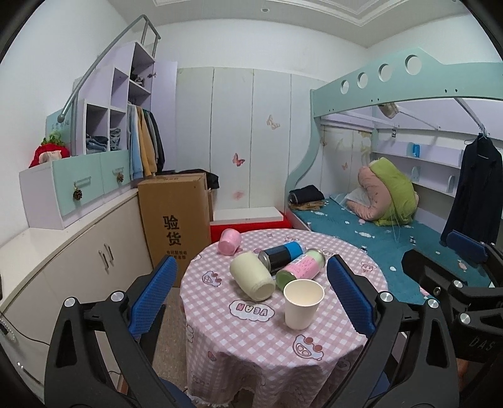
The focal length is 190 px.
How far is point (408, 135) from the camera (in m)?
1.437
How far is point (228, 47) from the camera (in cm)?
150.6
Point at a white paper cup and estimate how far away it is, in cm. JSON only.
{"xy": [304, 295], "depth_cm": 32.7}
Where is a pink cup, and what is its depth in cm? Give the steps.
Location: (229, 241)
Edges: (225, 255), (234, 229)
Span in pixels = √((234 - 225)² + (255 - 229)²) = 28 px
Actual span ≈ 8.6 cm
Depth = focal length · actual span / span in pixels = 190 · 8.6 / 28 = 58.4 cm
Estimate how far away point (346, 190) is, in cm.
211.8
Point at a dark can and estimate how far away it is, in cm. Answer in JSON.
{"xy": [275, 258], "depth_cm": 47.4}
